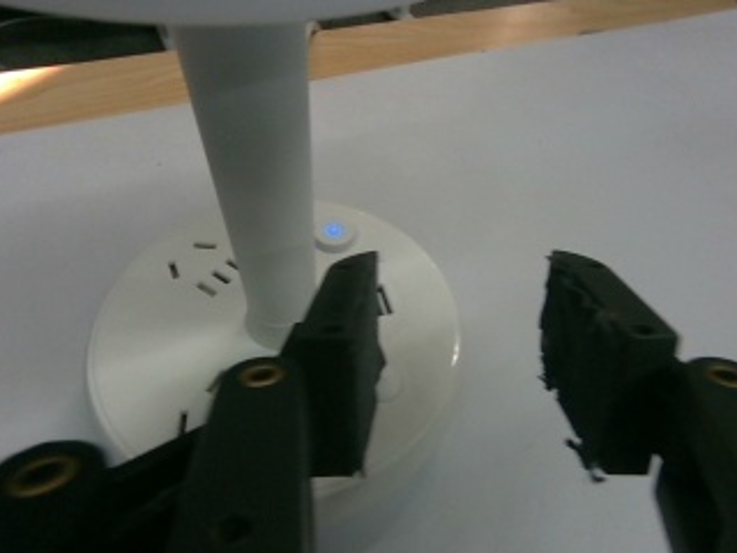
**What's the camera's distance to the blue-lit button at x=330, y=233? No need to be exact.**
19 centimetres.

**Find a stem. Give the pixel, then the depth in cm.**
x=256, y=173, 11 centimetres

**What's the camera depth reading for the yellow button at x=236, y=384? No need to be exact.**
Not in the image.

